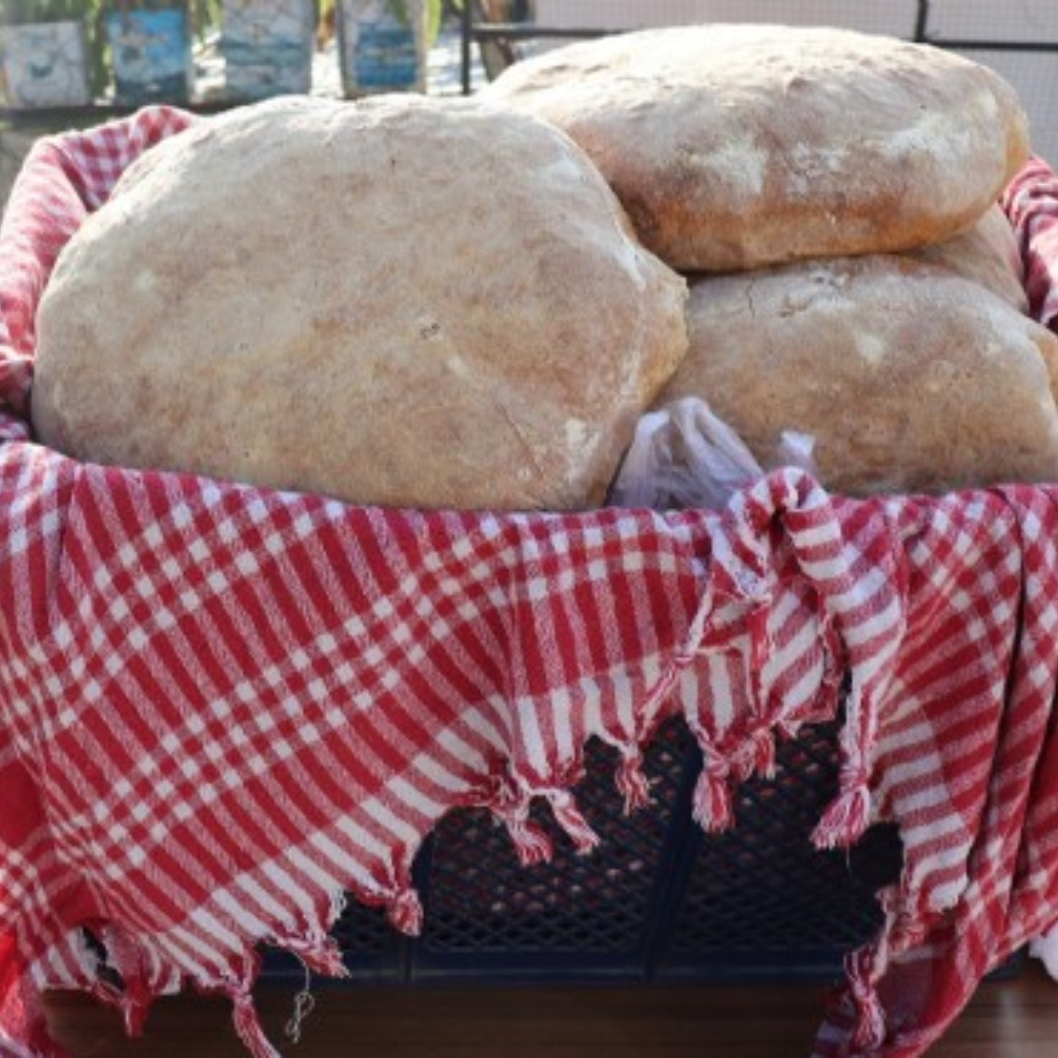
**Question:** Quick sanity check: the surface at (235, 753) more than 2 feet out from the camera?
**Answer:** Yes.

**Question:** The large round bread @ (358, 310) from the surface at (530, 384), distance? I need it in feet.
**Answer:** That's roughly 0.3 feet.

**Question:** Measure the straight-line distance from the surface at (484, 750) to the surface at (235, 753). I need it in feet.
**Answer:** Roughly 0.4 feet.

